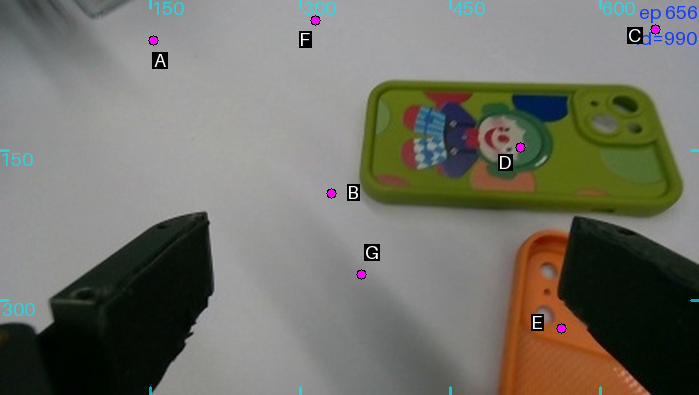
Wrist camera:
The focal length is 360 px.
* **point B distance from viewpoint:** 19 cm
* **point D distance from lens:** 18 cm
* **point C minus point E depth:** 7 cm
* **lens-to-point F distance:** 26 cm
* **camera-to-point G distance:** 17 cm
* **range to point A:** 27 cm
